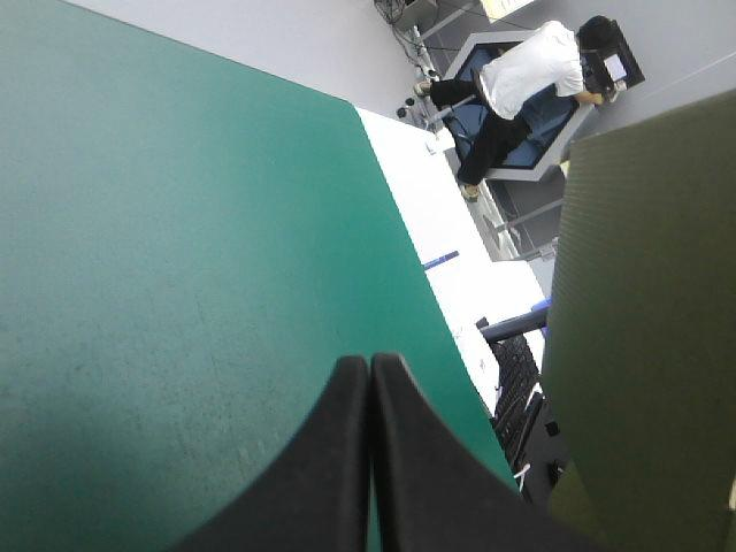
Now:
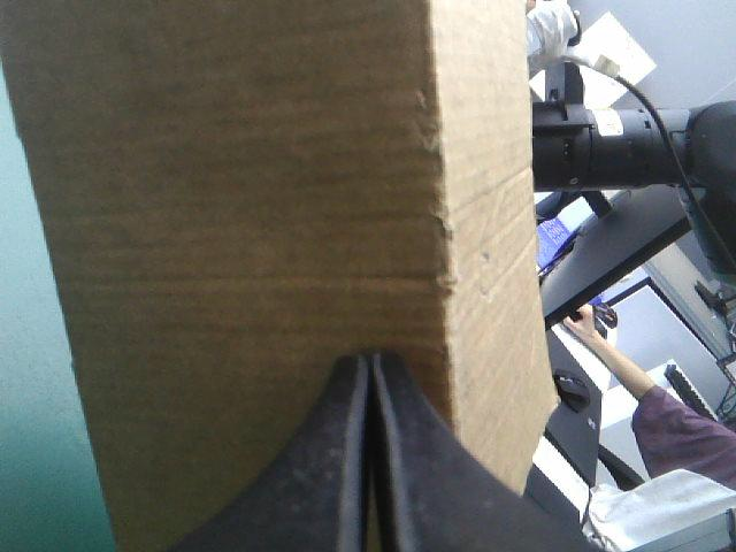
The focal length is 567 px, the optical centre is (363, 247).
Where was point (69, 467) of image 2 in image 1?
[172, 464]
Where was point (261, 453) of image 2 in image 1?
out of view
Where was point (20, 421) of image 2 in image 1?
[139, 406]
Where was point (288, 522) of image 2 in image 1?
on the gripper
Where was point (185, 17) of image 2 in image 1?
out of view
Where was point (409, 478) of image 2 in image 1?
on the gripper
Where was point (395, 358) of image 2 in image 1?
on the gripper
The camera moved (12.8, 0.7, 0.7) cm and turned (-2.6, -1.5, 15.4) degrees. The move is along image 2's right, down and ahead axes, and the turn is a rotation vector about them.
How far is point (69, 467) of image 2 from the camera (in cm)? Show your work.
In image 1: (172, 464)
Lens distortion: small
Without the rotation = (172, 464) rotated by (2.6, 1.5, -15.4) degrees = (251, 473)
Parallax in x = 251 − 69 = 182 px
Pixels from centre = 251 − 363 = -112 px
Depth = (focal length × move right − pixels from centre × move ahead) / parallax = (567 × 12.8 − (-112) × 0.7) / 182 = (7257.6 − (-78.4)) / 182 = 7336 / 182 = 40.3 cm
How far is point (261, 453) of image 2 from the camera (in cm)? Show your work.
In image 1: out of view, so can't triangulate
Depth ≈ 13.2 cm
